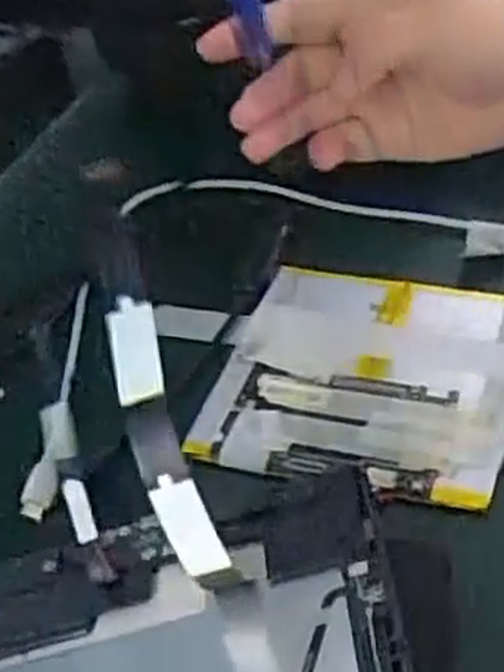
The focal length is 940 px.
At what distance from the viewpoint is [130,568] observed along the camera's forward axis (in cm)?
31.2

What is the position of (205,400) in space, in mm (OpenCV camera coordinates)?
(-20, 29, 427)

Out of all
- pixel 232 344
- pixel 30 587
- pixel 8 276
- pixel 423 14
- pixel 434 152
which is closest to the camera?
pixel 30 587

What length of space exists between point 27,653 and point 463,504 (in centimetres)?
16.3

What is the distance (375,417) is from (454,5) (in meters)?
0.163

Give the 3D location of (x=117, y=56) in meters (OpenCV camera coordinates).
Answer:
(-0.086, -0.182, 0.645)

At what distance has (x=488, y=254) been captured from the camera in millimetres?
457

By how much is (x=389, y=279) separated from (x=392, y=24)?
0.133 m

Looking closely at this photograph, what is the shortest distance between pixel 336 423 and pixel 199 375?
0.264ft

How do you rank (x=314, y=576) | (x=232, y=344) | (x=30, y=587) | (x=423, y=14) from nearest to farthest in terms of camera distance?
(x=314, y=576), (x=30, y=587), (x=423, y=14), (x=232, y=344)

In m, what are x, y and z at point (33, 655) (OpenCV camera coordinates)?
(-0.067, 0.099, 0.299)

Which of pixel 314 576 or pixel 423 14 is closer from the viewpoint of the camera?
pixel 314 576

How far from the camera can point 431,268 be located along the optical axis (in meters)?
0.467

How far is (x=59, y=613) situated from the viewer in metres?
0.307

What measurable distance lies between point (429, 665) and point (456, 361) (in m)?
0.155

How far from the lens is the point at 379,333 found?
1.402 feet

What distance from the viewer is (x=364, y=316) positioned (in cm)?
43.7

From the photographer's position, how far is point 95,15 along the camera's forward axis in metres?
0.656

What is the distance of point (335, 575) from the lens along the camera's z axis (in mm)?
287

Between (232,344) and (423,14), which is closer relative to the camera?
(423,14)

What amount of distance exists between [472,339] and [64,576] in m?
0.204

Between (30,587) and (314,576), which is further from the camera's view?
(30,587)

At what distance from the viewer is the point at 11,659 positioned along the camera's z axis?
300 mm
